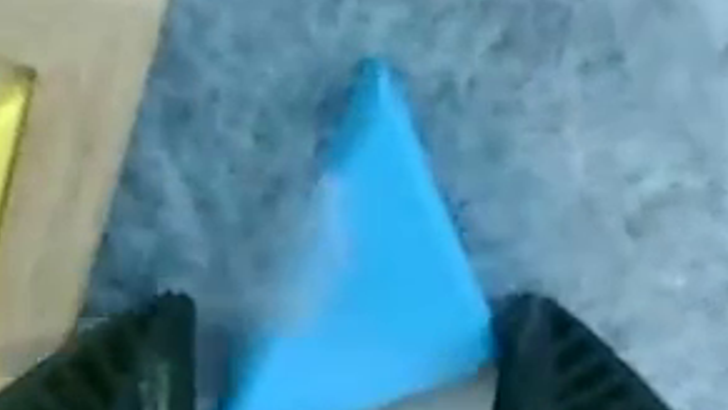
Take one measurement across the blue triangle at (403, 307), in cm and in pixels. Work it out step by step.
Physical span ≈ 2.3 cm
Endpoints: (296, 261), (491, 345)
Span in pixels = √((491 - 296)² + (345 - 261)²) = 212 px
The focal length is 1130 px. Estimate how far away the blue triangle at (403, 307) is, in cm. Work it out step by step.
Distance = focal length × physical span / span in pixels = 1130 × 2.3 / 212 = 12.3 cm
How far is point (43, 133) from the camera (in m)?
0.106
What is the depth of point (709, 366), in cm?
12.5
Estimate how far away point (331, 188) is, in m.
0.114
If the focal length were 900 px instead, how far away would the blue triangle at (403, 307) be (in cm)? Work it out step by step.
Distance = focal length × physical span / span in pixels = 900 × 2.3 / 212 = 9.8 cm
